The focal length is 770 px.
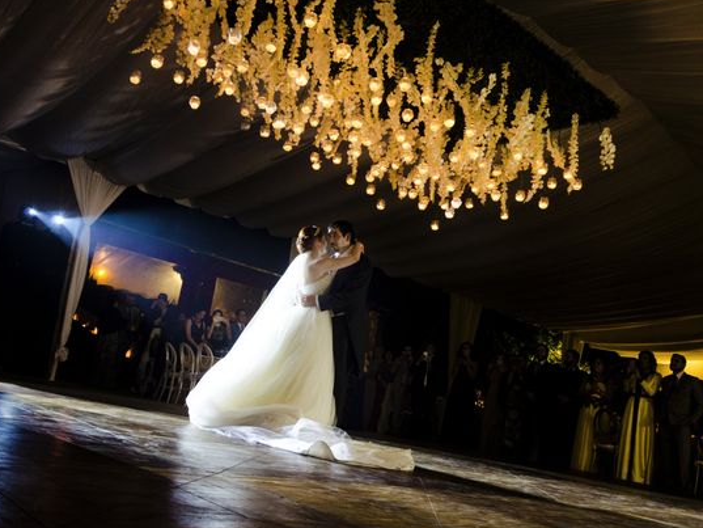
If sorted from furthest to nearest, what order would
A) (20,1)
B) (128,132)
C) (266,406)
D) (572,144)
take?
(128,132)
(572,144)
(20,1)
(266,406)

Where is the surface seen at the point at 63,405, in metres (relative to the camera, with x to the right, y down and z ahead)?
(-1.71, 0.84, 4.58)

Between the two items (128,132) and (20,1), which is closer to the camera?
(20,1)

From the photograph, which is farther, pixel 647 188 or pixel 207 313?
pixel 207 313

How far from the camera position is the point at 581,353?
17.1m

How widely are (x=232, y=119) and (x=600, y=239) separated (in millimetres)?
5184

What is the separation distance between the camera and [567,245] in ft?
34.8

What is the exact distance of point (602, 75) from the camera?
6.32 meters

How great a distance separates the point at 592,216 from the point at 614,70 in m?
3.89

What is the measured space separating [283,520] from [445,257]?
10335 millimetres

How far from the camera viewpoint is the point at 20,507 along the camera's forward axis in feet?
4.56

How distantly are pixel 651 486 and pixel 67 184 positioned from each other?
841cm

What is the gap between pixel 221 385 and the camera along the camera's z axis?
4.90 metres

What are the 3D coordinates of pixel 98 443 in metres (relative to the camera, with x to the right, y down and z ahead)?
(-0.92, 0.65, 2.82)

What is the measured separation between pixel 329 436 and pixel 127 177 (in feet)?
21.0

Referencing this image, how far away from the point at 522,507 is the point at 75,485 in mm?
1919

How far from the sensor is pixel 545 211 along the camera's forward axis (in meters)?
9.51

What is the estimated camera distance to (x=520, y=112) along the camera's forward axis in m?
6.55

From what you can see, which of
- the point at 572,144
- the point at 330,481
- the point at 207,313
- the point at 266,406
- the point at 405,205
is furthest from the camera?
the point at 207,313

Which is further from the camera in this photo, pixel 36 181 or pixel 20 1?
pixel 36 181

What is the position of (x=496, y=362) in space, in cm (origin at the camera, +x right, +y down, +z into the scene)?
(198, 134, 1062)

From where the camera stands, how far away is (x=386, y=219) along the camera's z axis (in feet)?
35.0

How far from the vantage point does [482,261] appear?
11.8 m
